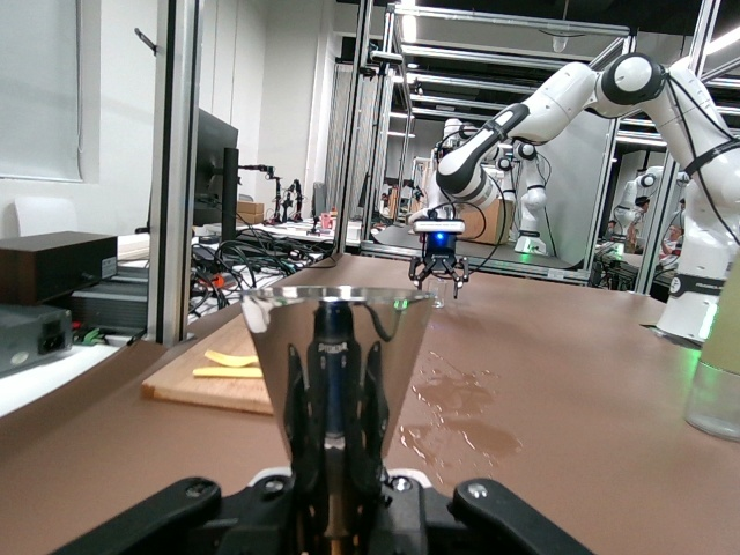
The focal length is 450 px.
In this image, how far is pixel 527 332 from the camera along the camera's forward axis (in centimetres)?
92.6

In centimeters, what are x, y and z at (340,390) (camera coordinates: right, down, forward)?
(-0.8, 2.5, 10.4)

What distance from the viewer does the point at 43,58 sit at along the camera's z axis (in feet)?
8.082

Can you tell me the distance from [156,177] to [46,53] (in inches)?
107.25

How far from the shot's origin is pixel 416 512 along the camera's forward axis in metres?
0.104

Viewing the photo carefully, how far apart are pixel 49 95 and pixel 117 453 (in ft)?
9.646

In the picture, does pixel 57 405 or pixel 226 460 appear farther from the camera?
pixel 57 405

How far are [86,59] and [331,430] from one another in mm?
3422

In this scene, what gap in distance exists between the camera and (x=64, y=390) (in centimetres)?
46.5

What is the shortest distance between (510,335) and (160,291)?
2.090 ft

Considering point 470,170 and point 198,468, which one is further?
point 470,170

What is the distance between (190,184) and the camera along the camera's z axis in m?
0.568

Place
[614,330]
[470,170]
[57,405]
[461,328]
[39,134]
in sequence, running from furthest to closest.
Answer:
[39,134] → [614,330] → [470,170] → [461,328] → [57,405]

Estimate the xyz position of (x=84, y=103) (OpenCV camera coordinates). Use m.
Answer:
(-1.779, -1.101, 2.732)

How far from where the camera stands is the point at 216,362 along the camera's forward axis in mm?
537

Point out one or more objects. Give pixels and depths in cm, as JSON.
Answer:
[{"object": "shiny metal jigger", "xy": [334, 347], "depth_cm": 10.2}]

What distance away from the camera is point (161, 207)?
55.9 centimetres

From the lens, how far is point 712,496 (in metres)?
0.417
